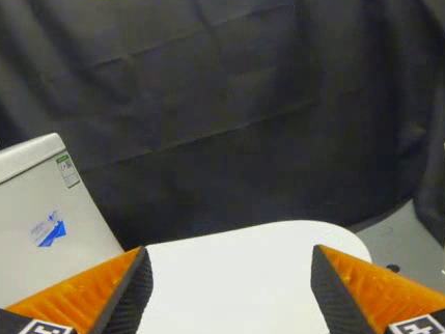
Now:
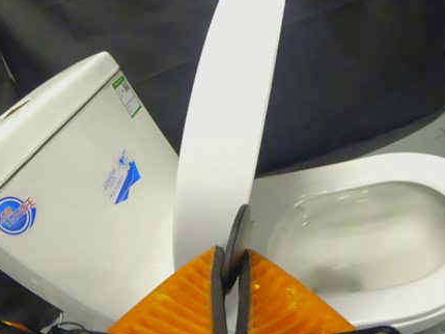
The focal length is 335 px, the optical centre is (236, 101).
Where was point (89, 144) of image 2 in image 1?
[24, 200]
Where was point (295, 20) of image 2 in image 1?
[247, 120]
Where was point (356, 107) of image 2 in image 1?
[304, 204]
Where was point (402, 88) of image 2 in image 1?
[353, 187]
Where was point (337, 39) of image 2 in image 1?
[287, 140]
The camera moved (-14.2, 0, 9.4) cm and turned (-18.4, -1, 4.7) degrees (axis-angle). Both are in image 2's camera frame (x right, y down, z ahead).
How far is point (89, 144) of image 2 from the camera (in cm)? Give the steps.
Same point in image 1: (24, 200)
Lens distortion: too large to triangulate
Depth by eye ~ 39.9 cm
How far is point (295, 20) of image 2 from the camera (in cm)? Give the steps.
Same point in image 1: (247, 120)
Lens distortion: too large to triangulate
Depth by eye ~ 104.5 cm
